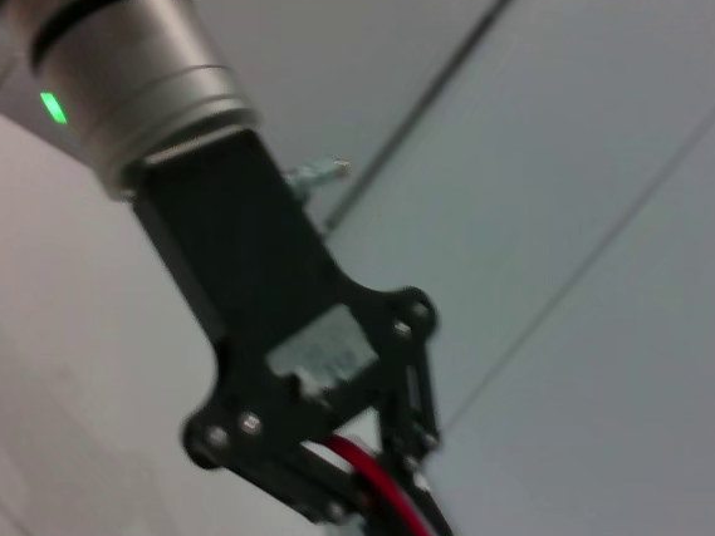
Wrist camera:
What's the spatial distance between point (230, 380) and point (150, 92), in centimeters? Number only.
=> 4.7
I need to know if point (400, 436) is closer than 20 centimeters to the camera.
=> Yep.
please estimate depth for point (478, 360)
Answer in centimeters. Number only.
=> 35.5
